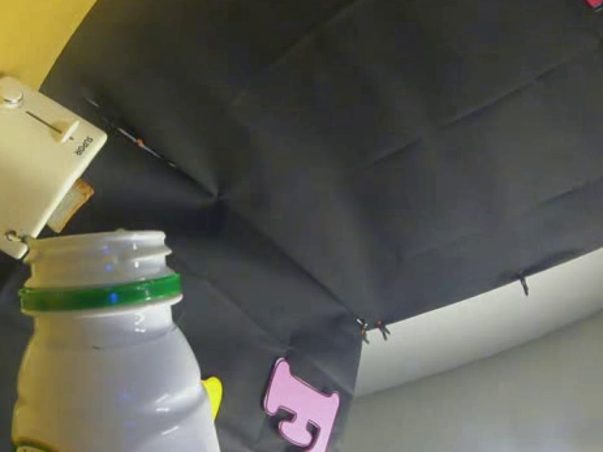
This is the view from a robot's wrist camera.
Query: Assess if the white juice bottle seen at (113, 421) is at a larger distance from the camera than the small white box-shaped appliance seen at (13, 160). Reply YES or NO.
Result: NO
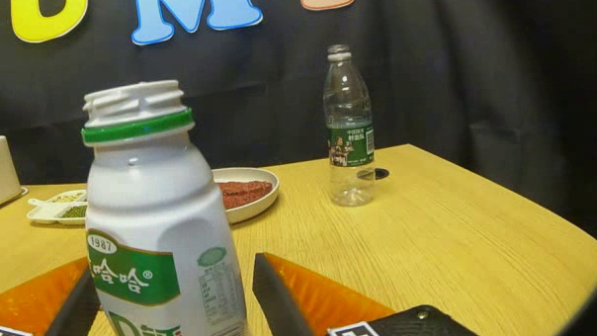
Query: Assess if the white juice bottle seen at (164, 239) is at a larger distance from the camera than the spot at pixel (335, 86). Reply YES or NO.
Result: NO
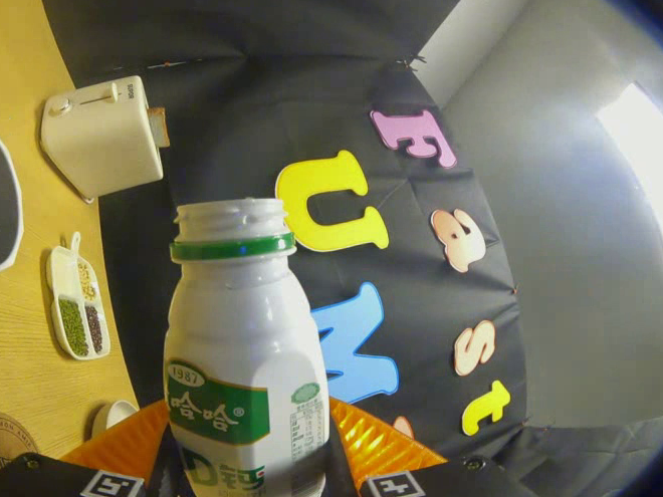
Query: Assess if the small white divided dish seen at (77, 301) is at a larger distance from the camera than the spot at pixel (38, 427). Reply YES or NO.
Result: YES
